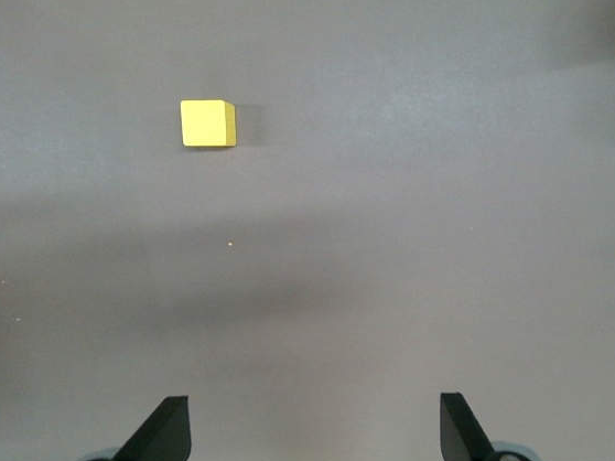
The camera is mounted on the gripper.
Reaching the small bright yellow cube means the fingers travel 5 inches left, 6 inches up and 13 inches forward.
